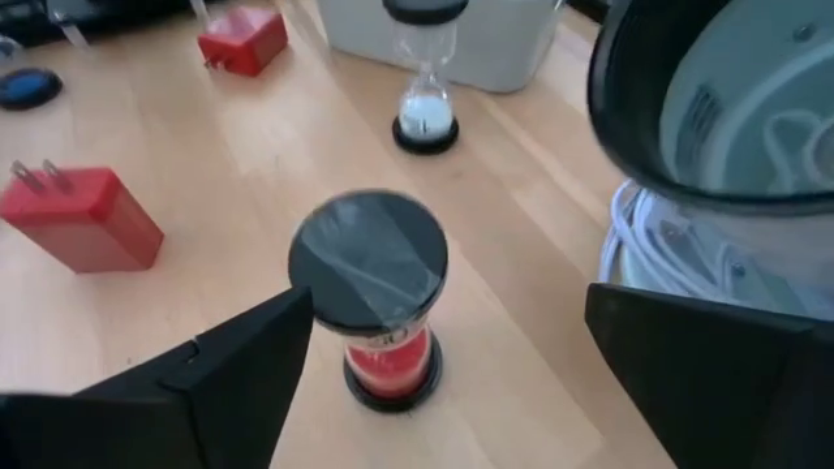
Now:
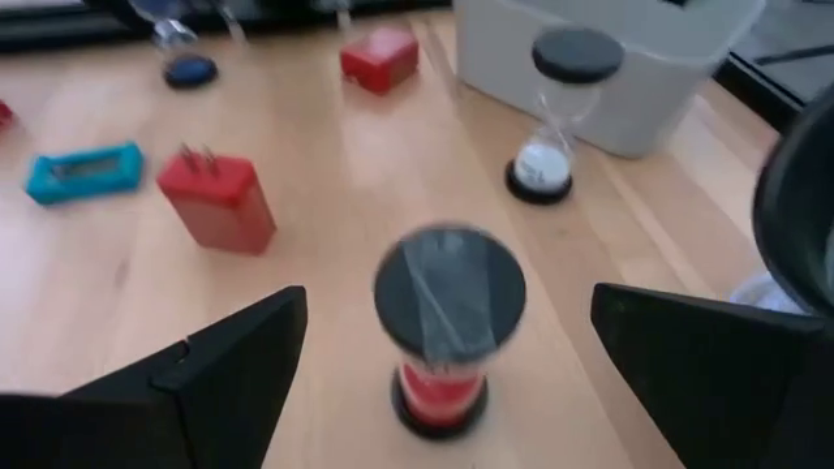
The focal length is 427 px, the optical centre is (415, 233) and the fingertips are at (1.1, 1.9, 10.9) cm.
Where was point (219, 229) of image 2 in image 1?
[91, 250]
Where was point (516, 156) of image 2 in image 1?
[399, 112]
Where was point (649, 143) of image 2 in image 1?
[522, 77]
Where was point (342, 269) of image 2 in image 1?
[248, 265]
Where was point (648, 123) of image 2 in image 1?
[514, 55]
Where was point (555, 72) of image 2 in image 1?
[408, 16]
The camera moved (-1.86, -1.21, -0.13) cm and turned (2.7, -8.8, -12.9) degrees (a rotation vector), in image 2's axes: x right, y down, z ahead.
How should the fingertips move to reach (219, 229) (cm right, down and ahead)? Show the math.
In image 1: (91, 250)
Lens distortion: small
Corrected for the turn = (91, 250) rotated by (-2.7, 8.8, 12.9) degrees = (186, 208)
Shift in x = 186 − 219 = -33 px
Pixels from centre = 186 − 415 = -229 px
Depth = (focal length × move right − pixels from centre × move ahead) / shift = (427 × (-1.86) − (-229) × (-0.13)) / (-33) = (-794.22 − 29.77) / (-33) = -823.99 / (-33) = 25.0 cm
Right of the camera = (x − centre x) × depth / focal length = (219 − 415) × 25.0 / 427 = -11.5 cm
Down from the camera = (y − centre y) × depth / focal length = (229 − 233) × 25.0 / 427 = -0.2 cm
Offset = (right, down, depth) − fingertips = (-11.5, -0.2, 25.0) − (1.1, 1.9, 10.9) = (-12.6, -2.1, 14.1) cm
Between the fingers? no
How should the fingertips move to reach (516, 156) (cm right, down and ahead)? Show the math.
In image 1: (399, 112)
Lens distortion: small
Corrected for the turn = (399, 112) rotated by (-2.7, 8.8, 12.9) degrees = (489, 139)
Shift in x = 489 − 516 = -27 px
Pixels from centre = 489 − 415 = 74 px
Depth = (focal length × move right − pixels from centre × move ahead) / shift = (427 × (-1.86) − 74 × (-0.13)) / (-27) = (-794.22 − (-9.62)) / (-27) = -784.6 / (-27) = 29.1 cm
Right of the camera = (x − centre x) × depth / focal length = (516 − 415) × 29.1 / 427 = 6.9 cm
Down from the camera = (y − centre y) × depth / focal length = (156 − 233) × 29.1 / 427 = -5.2 cm
Offset = (right, down, depth) − fingertips = (6.9, -5.2, 29.1) − (1.1, 1.9, 10.9) = (5.8, -7.1, 18.2) cm
Between the fingers? no
